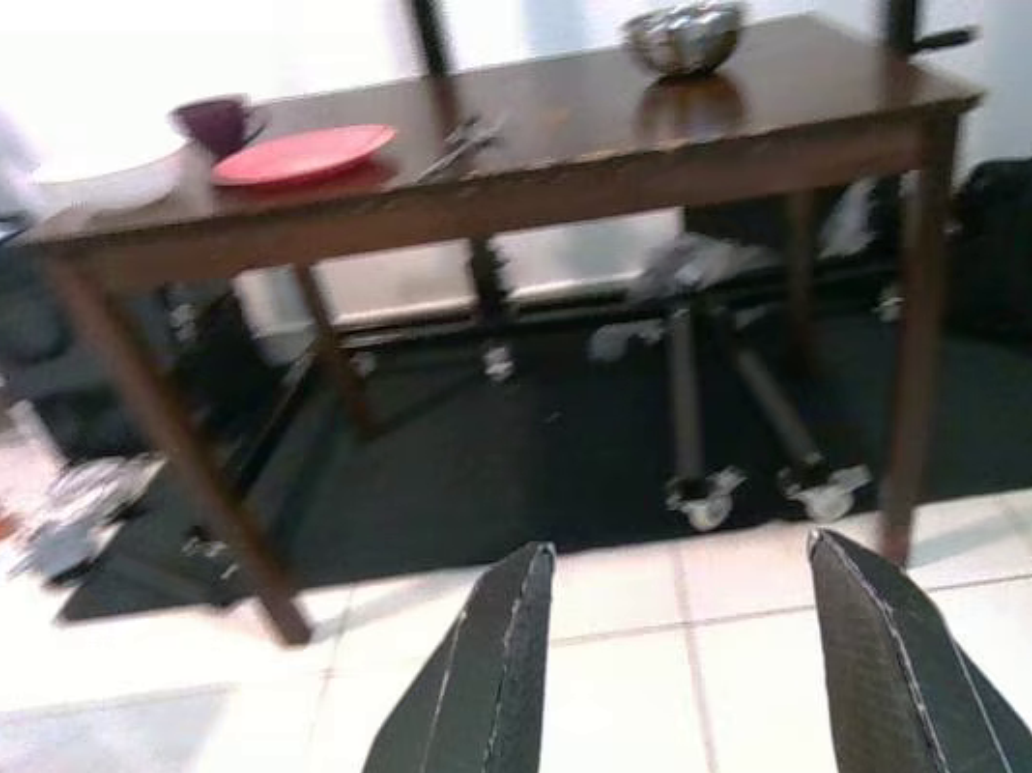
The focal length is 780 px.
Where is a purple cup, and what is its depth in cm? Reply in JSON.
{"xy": [219, 120], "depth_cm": 92.0}
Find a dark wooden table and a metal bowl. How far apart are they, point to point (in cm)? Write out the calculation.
Dark wooden table: pixel (573, 167), depth ≈ 74.1 cm
Metal bowl: pixel (685, 35), depth ≈ 93.8 cm
Difference across the image ≈ 26.4 cm
Depth difference = 93.8 − 74.1 = 19.7 cm
Total distance = √(difference across the image² + depth difference²) = √(26.4² + 19.7²) = 32.9 cm
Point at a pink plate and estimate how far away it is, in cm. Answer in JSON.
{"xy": [306, 155], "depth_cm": 86.4}
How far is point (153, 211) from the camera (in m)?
0.814
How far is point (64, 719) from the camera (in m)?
1.069
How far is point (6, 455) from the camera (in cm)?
166.1
